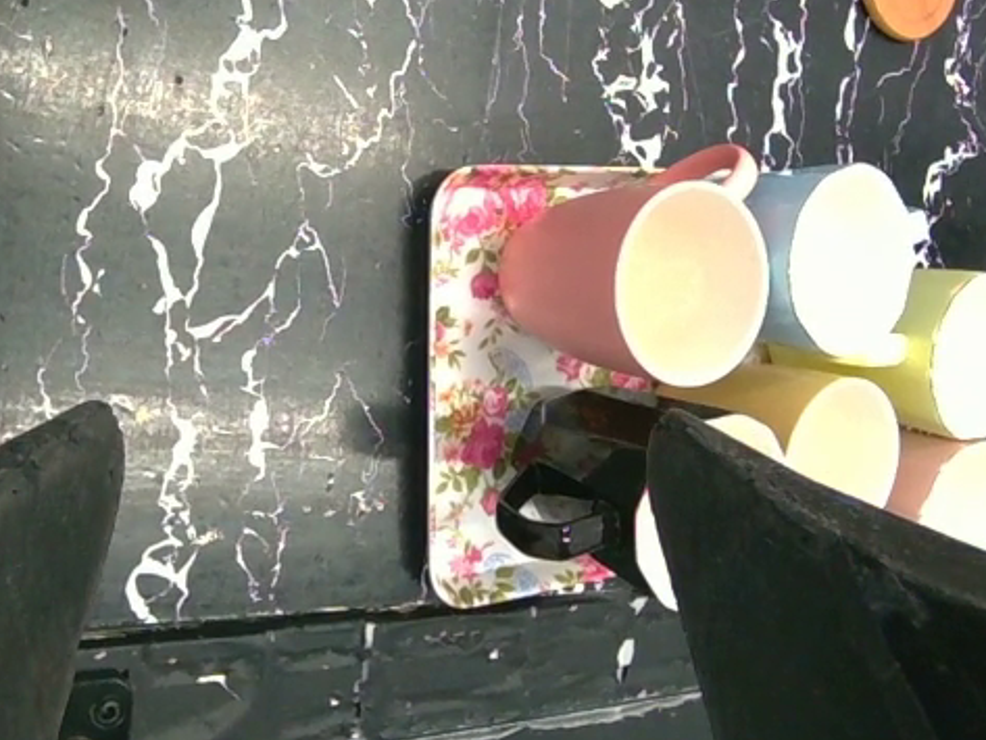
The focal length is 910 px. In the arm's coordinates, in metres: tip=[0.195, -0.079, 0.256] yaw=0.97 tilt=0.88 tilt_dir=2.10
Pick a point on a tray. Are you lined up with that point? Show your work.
Tray: pixel (470, 411)
Where the gripper would land if lowered straight down: (110, 300)
Offset right in the picture ≈ 0.167 m
Offset up in the picture ≈ -0.060 m
Picture right, in the arm's axes = (cos(yaw), sin(yaw)) = (cos(0.97), sin(0.97)) = (0.565, 0.825)
Picture up, in the arm's axes = (-sin(yaw), cos(yaw)) = (-0.825, 0.565)
Move = offset right · picture right + offset up · picture up = 0.167 · (0.565, 0.825) + (-0.060) · (-0.825, 0.565) = (0.144, 0.104) m
Goal = tip + move = (0.195, -0.079) + (0.144, 0.104) = (0.339, 0.025) m
Distance to move = √(0.144² + 0.104²) = 0.178 m
Lined up (within 0.02 m)? 0.178 ≥ 0.02, so no
